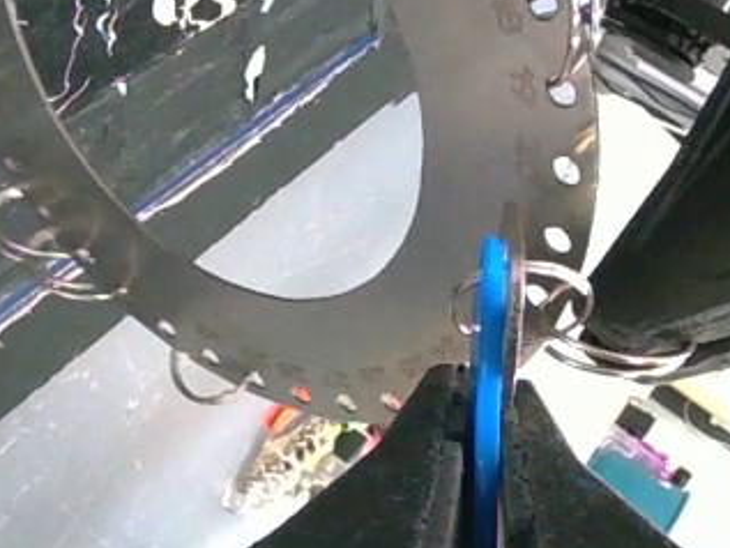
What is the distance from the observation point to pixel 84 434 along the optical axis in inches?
18.08

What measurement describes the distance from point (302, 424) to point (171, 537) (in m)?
0.131

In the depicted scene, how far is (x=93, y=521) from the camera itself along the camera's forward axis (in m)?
0.526

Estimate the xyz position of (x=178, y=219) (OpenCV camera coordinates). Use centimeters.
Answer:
(-7.3, -2.2, 41.3)

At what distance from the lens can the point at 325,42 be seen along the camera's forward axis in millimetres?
436

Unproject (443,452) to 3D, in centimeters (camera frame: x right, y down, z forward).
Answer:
(0.9, 1.9, 10.6)

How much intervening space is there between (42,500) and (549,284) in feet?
1.222

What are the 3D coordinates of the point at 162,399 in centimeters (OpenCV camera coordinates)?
(-9.8, 6.2, 50.9)

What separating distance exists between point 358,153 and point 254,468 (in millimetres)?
274

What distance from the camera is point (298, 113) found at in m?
0.452

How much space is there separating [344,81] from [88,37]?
0.596ft

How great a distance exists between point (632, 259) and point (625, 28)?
392 mm

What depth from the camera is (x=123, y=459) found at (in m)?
0.512

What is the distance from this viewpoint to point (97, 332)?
417 mm

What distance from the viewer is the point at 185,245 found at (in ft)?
1.411

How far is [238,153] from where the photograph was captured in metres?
0.427

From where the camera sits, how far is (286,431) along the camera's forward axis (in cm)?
71.7
